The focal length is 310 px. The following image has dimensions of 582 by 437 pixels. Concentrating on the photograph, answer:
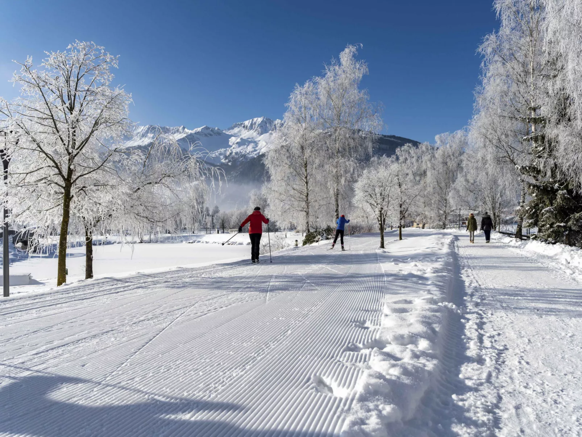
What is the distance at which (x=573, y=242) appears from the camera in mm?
11602

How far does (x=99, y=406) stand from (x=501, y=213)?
4312cm

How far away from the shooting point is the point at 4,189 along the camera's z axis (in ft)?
24.9

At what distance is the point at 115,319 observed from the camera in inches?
153

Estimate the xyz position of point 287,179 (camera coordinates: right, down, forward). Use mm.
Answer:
(-208, -2647, 20828)

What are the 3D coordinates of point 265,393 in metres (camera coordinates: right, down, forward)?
(-0.19, 1.28, 2.25)

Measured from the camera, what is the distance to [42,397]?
217 cm

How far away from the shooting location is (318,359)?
2828mm

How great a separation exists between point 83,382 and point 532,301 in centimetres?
610

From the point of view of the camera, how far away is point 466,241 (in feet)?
63.0

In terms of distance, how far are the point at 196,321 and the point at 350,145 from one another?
18140 mm

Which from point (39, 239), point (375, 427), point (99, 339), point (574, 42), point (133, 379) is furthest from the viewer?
point (39, 239)

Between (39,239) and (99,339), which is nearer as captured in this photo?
(99,339)

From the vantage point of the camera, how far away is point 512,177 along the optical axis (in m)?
17.1

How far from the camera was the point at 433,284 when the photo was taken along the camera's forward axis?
19.0 feet

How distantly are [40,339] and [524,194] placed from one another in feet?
64.8

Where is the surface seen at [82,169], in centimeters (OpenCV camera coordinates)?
(-579, -136, 855)

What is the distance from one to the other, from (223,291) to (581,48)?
30.7 ft

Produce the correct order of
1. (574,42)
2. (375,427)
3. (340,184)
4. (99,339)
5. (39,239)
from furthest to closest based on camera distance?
(340,184)
(39,239)
(574,42)
(99,339)
(375,427)

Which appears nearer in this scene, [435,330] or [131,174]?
[435,330]

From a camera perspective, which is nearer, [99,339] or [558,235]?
[99,339]

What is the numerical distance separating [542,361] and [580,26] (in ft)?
25.8

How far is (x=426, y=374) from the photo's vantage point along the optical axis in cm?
255
